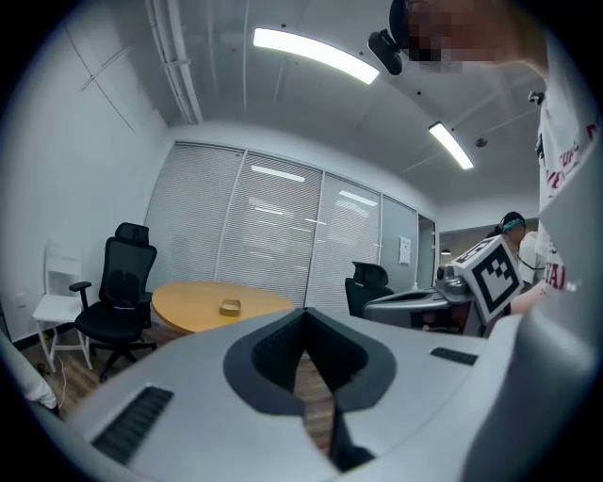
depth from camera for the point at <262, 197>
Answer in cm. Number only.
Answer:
154.1
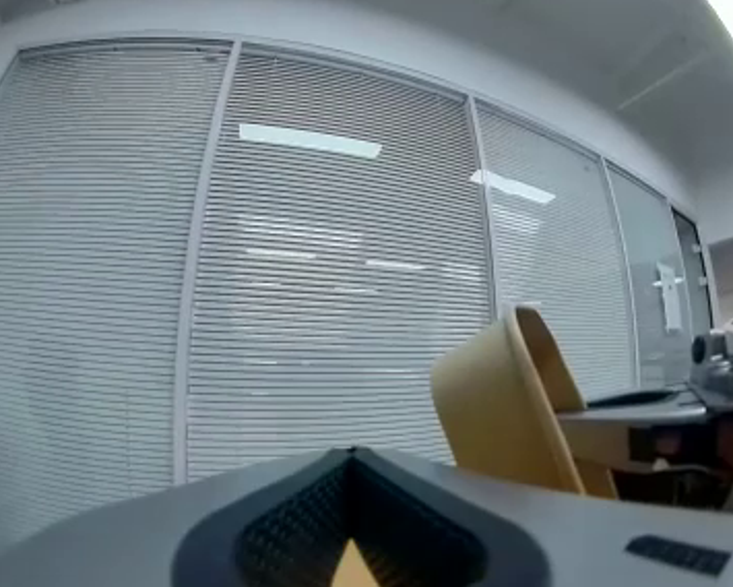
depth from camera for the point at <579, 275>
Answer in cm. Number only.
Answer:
132.5
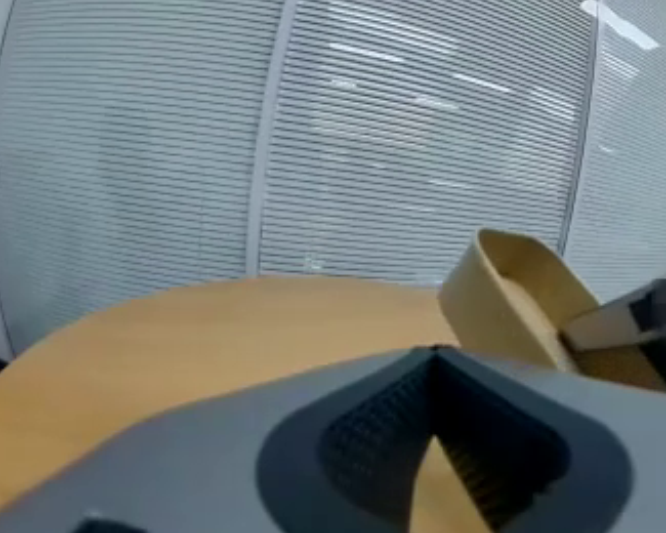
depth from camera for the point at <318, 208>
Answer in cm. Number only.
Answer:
85.8
